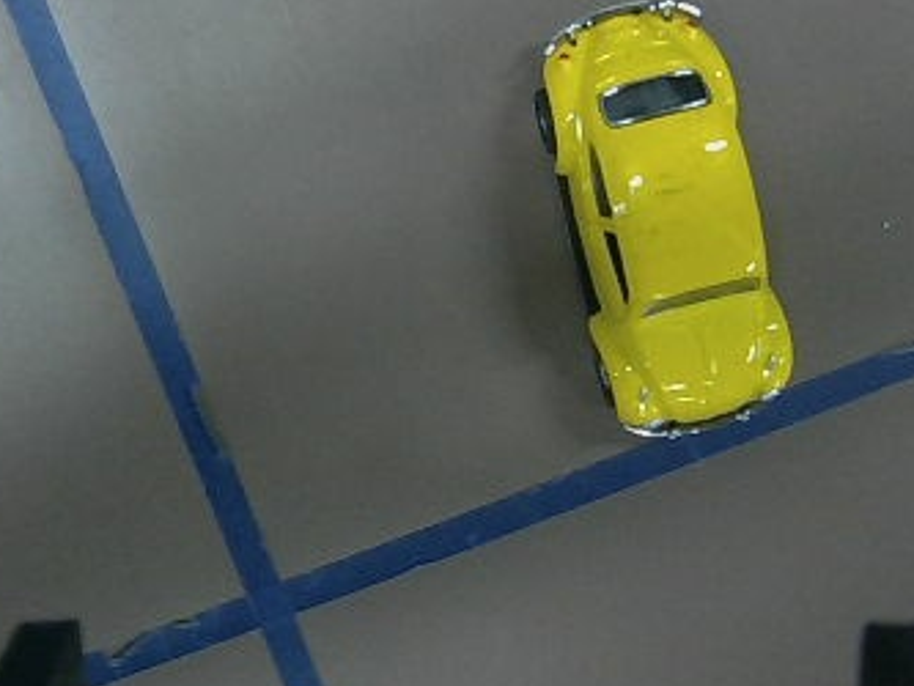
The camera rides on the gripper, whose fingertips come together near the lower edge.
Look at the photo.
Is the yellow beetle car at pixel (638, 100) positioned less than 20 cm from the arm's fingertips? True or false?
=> true
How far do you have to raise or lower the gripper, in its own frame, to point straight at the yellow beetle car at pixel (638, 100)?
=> 6.6 cm up
